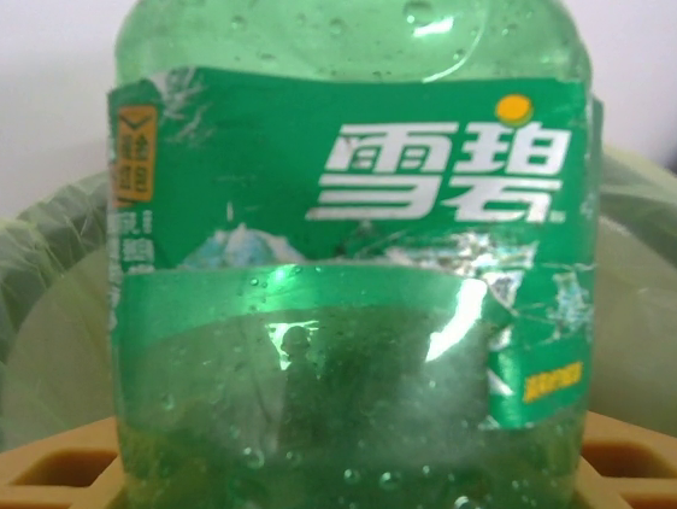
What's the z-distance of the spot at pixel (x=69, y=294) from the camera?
I'd estimate 16.6 centimeters.
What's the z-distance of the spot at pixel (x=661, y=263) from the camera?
I'd estimate 18.1 centimeters.
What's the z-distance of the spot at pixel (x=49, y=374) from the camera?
I'd estimate 15.4 centimeters.
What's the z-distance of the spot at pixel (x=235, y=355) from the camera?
I'd estimate 5.7 centimeters.
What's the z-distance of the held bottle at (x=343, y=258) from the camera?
I'd estimate 5.8 centimeters.
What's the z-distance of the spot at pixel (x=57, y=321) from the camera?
I'd estimate 16.1 centimeters.
